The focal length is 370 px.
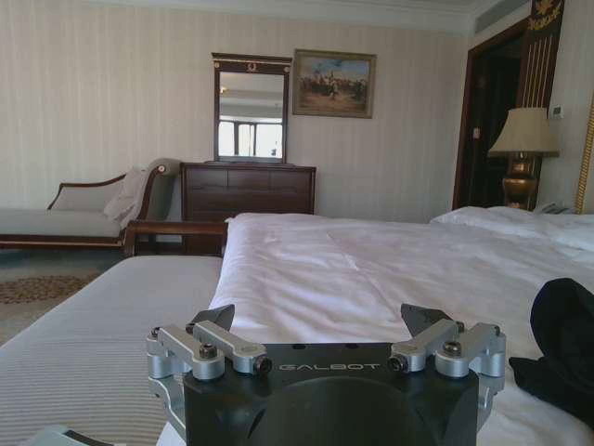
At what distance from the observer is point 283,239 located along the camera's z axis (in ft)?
3.911

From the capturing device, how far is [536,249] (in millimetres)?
1137

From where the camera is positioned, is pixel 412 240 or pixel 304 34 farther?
pixel 304 34

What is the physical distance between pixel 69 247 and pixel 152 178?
879 millimetres

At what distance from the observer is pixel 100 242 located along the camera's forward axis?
2879 millimetres

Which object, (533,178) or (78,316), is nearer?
(78,316)

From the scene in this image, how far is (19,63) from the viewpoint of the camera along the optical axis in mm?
3257

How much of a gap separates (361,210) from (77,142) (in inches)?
111.49

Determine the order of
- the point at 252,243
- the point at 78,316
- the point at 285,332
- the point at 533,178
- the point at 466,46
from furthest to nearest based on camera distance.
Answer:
1. the point at 466,46
2. the point at 533,178
3. the point at 252,243
4. the point at 78,316
5. the point at 285,332

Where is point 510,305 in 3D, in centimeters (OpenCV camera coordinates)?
(38.7, 14.1, 66.7)

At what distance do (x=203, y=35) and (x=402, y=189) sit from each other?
2.451m

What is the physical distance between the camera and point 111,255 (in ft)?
10.513

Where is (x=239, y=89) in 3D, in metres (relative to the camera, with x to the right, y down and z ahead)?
(-0.567, -1.313, 3.464)

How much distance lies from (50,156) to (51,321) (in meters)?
3.146

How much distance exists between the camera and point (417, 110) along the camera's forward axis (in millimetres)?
3727

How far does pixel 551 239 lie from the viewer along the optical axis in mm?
1310

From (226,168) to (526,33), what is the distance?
260.2 centimetres

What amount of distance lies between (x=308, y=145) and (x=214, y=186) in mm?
1075

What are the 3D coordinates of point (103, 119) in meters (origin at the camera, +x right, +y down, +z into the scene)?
(-1.843, -1.021, 3.411)

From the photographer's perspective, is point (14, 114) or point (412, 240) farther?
point (14, 114)

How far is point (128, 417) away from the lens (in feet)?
1.879

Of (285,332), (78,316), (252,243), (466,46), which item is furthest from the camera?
(466,46)

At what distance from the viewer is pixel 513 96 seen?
3.514 m
